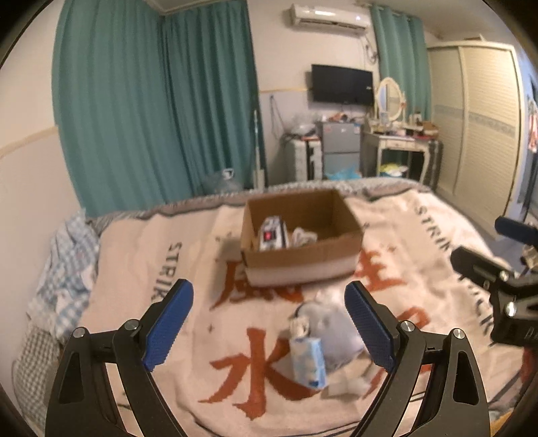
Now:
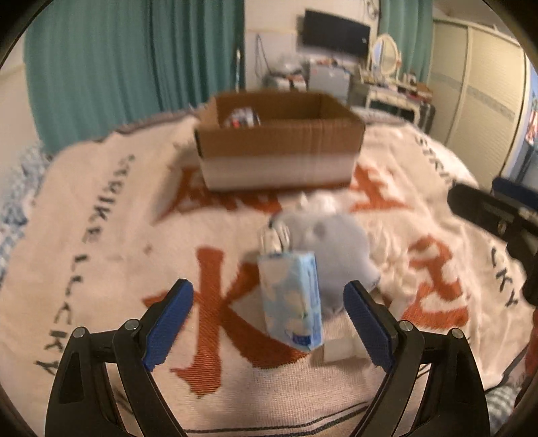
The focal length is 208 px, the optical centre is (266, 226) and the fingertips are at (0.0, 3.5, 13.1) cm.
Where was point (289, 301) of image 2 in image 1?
[307, 364]
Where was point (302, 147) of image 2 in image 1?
[317, 258]
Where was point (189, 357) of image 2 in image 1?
[245, 396]
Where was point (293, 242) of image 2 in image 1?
[311, 327]
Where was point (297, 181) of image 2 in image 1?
[315, 278]
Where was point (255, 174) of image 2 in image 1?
[285, 277]
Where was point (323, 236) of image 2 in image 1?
[328, 325]
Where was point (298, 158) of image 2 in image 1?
[314, 265]
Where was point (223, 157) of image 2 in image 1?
[261, 268]
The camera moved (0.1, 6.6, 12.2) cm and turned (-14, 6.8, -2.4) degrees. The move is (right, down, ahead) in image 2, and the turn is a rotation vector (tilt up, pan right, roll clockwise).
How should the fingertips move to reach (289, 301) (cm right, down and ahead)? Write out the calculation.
Match in image 1: (307, 364)
Lens distortion: too large to triangulate
Depth by eye ~ 13.4 cm
Right of the camera ~ 1.5 cm
Down from the camera ~ 5.1 cm
From the fingertips = (right, down, depth) - fingertips = (1.5, 5.1, 13.4) - (0.0, 3.5, 13.1) = (1.5, 1.6, 0.3) cm
Would closing now pinch that exact spot? maybe
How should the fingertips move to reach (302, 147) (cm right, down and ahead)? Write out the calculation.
Match in image 1: (317, 258)
Lens distortion: too large to triangulate
Depth by eye ~ 23.5 cm
Right of the camera ~ 4.3 cm
Down from the camera ~ -9.4 cm
From the fingertips = (right, down, depth) - fingertips = (4.3, -9.4, 23.5) - (0.0, 3.5, 13.1) = (4.3, -12.9, 10.4) cm
Would closing now pinch that exact spot? no
